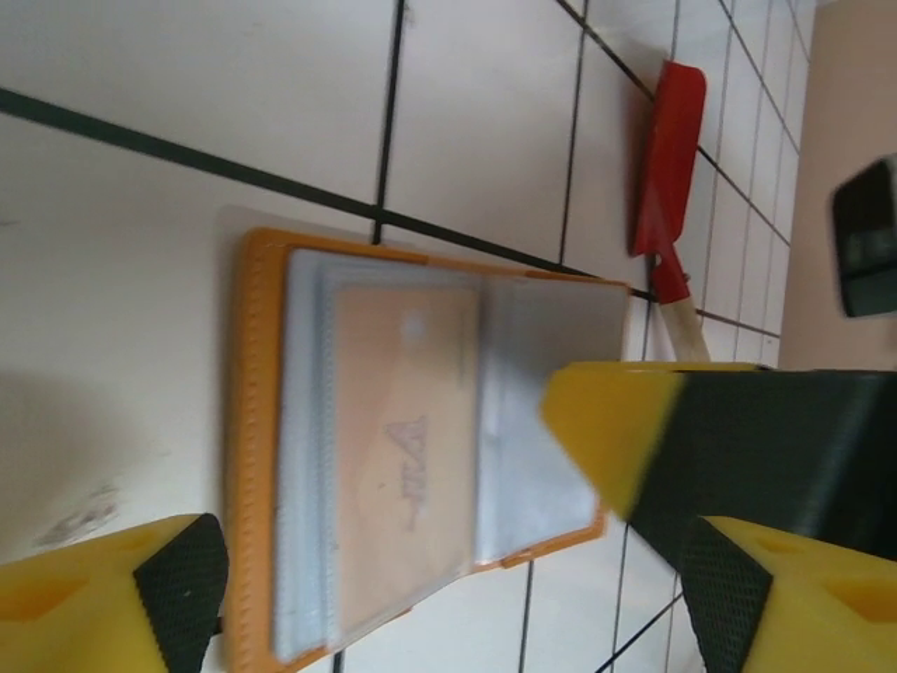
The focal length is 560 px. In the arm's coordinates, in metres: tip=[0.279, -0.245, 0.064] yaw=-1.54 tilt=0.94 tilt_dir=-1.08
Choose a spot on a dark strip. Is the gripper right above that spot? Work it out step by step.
Dark strip: at (384, 171)
Where the gripper would land: (287, 479)
Error right in the image ≈ 0.036 m
Error up in the image ≈ 0.074 m
Image right, in the arm's axes = (cos(yaw), sin(yaw)) = (cos(-1.54), sin(-1.54)) = (0.031, -1.000)
Image up, in the arm's axes = (-sin(yaw), cos(yaw)) = (1.000, 0.031)
Move = error right × image right + error up × image up = 0.036 × (0.031, -1.000) + 0.074 × (1.000, 0.031) = (0.075, -0.034) m
Target = tip + move = (0.279, -0.245) + (0.075, -0.034) = (0.354, -0.279) m
Length of the move = √(0.075² + (-0.034)²) = 0.082 m
Lined up (within 0.02 m)? 0.082 ≥ 0.02, so no
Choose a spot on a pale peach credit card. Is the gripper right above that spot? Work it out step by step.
Pale peach credit card: at (407, 342)
Where the gripper would land: (287, 479)
Error right in the image ≈ 0.036 m
Error up in the image ≈ 0.029 m
Image right, in the arm's axes = (cos(yaw), sin(yaw)) = (cos(-1.54), sin(-1.54)) = (0.031, -1.000)
Image up, in the arm's axes = (-sin(yaw), cos(yaw)) = (1.000, 0.031)
Move = error right × image right + error up × image up = 0.036 × (0.031, -1.000) + 0.029 × (1.000, 0.031) = (0.030, -0.035) m
Target = tip + move = (0.279, -0.245) + (0.030, -0.035) = (0.309, -0.280) m
Length of the move = √(0.030² + (-0.035)²) = 0.046 m
Lined up (within 0.02 m)? 0.046 ≥ 0.02, so no
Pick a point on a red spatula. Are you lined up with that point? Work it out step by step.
Red spatula: at (670, 153)
Where the gripper would land: (287, 479)
Error right in the image ≈ 0.217 m
Error up in the image ≈ 0.109 m
Image right, in the arm's axes = (cos(yaw), sin(yaw)) = (cos(-1.54), sin(-1.54)) = (0.031, -1.000)
Image up, in the arm's axes = (-sin(yaw), cos(yaw)) = (1.000, 0.031)
Move = error right × image right + error up × image up = 0.217 × (0.031, -1.000) + 0.109 × (1.000, 0.031) = (0.116, -0.214) m
Target = tip + move = (0.279, -0.245) + (0.116, -0.214) = (0.395, -0.459) m
Length of the move = √(0.116² + (-0.214)²) = 0.243 m
Lined up (within 0.02 m)? 0.243 ≥ 0.02, so no
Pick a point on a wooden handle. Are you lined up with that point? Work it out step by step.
Wooden handle: at (680, 316)
Where the gripper would land: (287, 479)
Error right in the image ≈ 0.232 m
Error up in the image ≈ 0.028 m
Image right, in the arm's axes = (cos(yaw), sin(yaw)) = (cos(-1.54), sin(-1.54)) = (0.031, -1.000)
Image up, in the arm's axes = (-sin(yaw), cos(yaw)) = (1.000, 0.031)
Move = error right × image right + error up × image up = 0.232 × (0.031, -1.000) + 0.028 × (1.000, 0.031) = (0.035, -0.231) m
Target = tip + move = (0.279, -0.245) + (0.035, -0.231) = (0.314, -0.476) m
Length of the move = √(0.035² + (-0.231)²) = 0.234 m
Lined up (within 0.02 m)? 0.234 ≥ 0.02, so no
